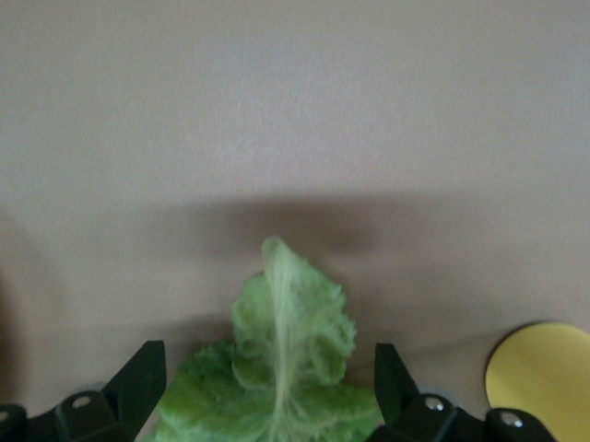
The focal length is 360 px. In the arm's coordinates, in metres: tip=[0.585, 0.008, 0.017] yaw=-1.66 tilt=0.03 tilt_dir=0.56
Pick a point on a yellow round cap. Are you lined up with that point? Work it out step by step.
Yellow round cap: at (539, 369)
Going straight down, the gripper lands at: (274, 348)
Error right in the image ≈ 0.120 m
Error up in the image ≈ -0.007 m
Image right, in the arm's axes = (cos(yaw), sin(yaw)) = (cos(-1.66), sin(-1.66)) = (-0.089, -0.996)
Image up, in the arm's axes = (-sin(yaw), cos(yaw)) = (0.996, -0.089)
Move = error right × image right + error up × image up = 0.120 × (-0.089, -0.996) + (-0.007) × (0.996, -0.089) = (-0.018, -0.119) m
Target = tip + move = (0.585, 0.008) + (-0.018, -0.119) = (0.567, -0.111) m
Length of the move = √((-0.018)² + (-0.119)²) = 0.120 m
Lined up (within 0.02 m)? 0.120 ≥ 0.02, so no
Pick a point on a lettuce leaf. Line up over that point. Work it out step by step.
Lettuce leaf: at (281, 373)
Going straight down, the gripper lands at: (274, 348)
Error right in the image ≈ 0.003 m
Error up in the image ≈ -0.012 m
Image right, in the arm's axes = (cos(yaw), sin(yaw)) = (cos(-1.66), sin(-1.66)) = (-0.089, -0.996)
Image up, in the arm's axes = (-sin(yaw), cos(yaw)) = (0.996, -0.089)
Move = error right × image right + error up × image up = 0.003 × (-0.089, -0.996) + (-0.012) × (0.996, -0.089) = (-0.012, -0.002) m
Target = tip + move = (0.585, 0.008) + (-0.012, -0.002) = (0.573, 0.006) m
Length of the move = √((-0.012)² + (-0.002)²) = 0.012 m
Lined up to begin with (within 0.02 m)? 0.012 < 0.02, so yes
